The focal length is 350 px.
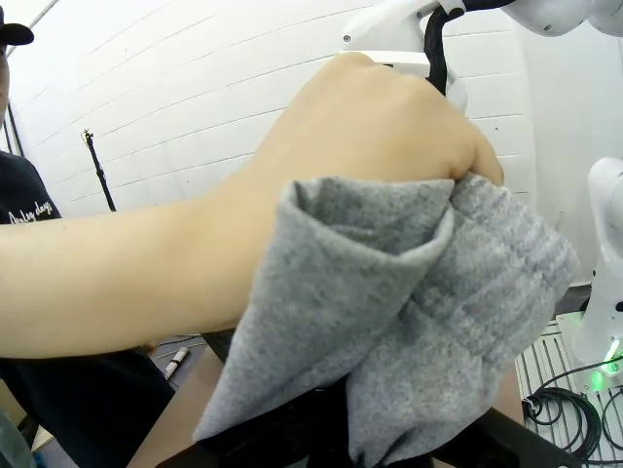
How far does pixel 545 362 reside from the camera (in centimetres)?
57.6

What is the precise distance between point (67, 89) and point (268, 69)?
1429mm

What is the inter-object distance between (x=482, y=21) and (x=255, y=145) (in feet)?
3.990

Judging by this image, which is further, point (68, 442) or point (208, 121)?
point (208, 121)

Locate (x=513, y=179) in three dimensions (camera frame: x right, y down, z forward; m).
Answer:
(0.948, -0.277, 1.456)

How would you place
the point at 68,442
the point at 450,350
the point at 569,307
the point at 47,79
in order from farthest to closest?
the point at 47,79
the point at 569,307
the point at 68,442
the point at 450,350

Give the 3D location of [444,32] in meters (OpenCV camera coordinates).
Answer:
(0.563, -0.871, 1.244)

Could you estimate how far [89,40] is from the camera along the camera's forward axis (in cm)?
155.8

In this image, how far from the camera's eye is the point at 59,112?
1.869 m

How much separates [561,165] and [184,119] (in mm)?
1892

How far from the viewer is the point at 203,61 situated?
1.527 meters

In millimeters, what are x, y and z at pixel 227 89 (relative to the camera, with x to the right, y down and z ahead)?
(-408, -726, 1579)

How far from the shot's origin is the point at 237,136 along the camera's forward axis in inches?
66.61

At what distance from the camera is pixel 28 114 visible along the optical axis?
193.9cm

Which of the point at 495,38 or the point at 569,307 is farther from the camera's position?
the point at 569,307

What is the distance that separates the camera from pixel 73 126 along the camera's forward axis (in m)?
1.901

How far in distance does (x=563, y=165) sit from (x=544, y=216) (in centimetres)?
27.8

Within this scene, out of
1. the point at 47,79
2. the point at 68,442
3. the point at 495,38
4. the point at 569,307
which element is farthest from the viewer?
the point at 47,79

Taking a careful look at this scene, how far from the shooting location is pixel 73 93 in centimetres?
176.9

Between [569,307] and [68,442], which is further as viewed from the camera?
[569,307]

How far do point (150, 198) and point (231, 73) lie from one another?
3.097 feet

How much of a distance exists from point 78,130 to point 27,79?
699mm

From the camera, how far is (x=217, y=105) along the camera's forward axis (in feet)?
5.348
